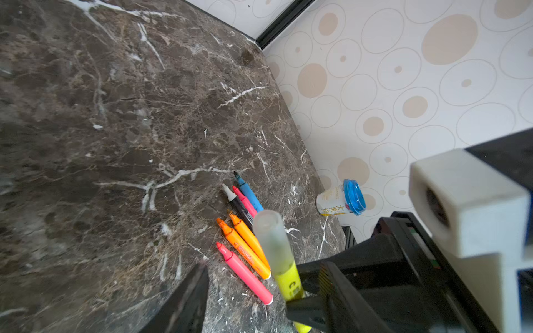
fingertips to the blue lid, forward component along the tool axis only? 33.0 centimeters from the fingertips.
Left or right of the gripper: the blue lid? Right, I think.
